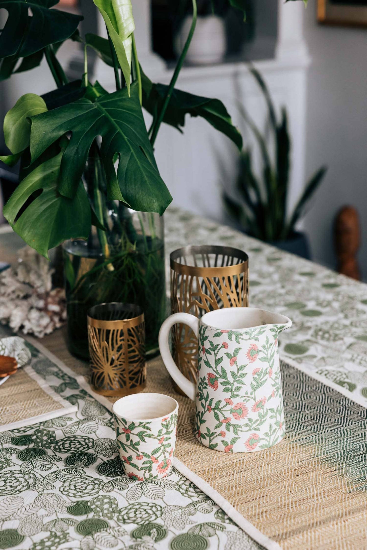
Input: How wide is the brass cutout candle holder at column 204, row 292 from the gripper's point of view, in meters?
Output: about 0.111 meters
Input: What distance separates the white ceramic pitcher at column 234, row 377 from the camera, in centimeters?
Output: about 120.3 centimeters
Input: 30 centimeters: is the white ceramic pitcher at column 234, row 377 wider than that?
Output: no
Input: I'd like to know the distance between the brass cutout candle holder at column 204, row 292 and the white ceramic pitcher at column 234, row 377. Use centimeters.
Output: about 16.2 centimeters
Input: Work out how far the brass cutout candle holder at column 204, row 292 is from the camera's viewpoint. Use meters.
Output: about 1.322 meters
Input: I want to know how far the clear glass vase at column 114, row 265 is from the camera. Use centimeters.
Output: about 134.8 centimeters
